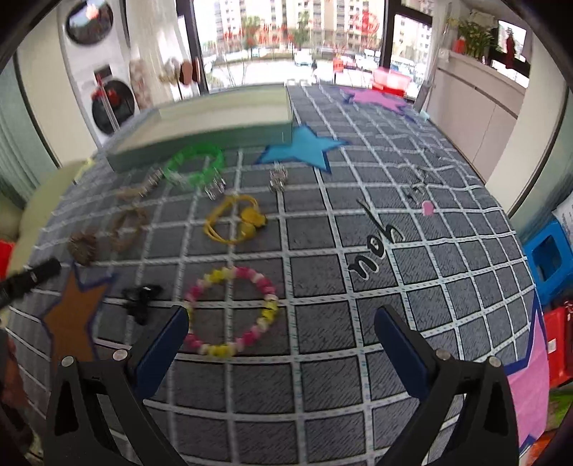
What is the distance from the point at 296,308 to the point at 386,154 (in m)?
0.237

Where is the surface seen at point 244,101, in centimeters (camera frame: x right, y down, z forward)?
(-7.1, -28.4, 36.9)

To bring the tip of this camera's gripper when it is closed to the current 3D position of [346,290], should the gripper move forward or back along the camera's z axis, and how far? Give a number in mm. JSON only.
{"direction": "forward", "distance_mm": 23}

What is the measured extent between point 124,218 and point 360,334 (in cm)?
26.2

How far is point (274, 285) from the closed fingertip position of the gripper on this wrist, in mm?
30

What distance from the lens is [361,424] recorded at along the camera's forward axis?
98 mm

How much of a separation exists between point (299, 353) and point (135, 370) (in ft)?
0.331

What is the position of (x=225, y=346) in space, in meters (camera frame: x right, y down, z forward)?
(-0.035, 0.064, 0.127)

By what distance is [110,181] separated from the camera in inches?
10.28

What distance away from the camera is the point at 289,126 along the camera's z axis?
0.240m

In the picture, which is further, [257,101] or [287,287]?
[257,101]

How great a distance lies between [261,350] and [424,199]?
0.729ft

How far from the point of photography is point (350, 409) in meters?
0.105

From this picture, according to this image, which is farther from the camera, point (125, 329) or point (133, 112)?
point (133, 112)

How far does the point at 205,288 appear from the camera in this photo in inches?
6.08

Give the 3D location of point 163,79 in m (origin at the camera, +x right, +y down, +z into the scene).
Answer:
(-1.006, -1.418, 1.285)

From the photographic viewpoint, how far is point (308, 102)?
1.218 feet

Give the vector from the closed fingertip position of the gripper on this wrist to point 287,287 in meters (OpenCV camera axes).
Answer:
(0.004, -0.006, 0.027)

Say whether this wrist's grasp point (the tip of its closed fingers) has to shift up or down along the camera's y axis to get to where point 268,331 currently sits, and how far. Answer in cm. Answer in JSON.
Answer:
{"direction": "down", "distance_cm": 2.1}

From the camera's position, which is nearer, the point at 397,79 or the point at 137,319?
the point at 137,319

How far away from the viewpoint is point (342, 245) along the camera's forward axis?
0.175 m

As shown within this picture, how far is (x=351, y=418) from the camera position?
0.101 m

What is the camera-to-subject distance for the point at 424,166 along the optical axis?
24.0 centimetres

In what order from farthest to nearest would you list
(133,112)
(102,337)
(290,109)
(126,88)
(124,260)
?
(133,112) → (126,88) → (290,109) → (124,260) → (102,337)

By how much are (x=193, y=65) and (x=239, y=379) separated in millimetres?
2027

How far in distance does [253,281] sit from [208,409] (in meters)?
0.098

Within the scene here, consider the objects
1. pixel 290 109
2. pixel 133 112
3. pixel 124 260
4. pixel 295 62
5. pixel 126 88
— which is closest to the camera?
pixel 124 260
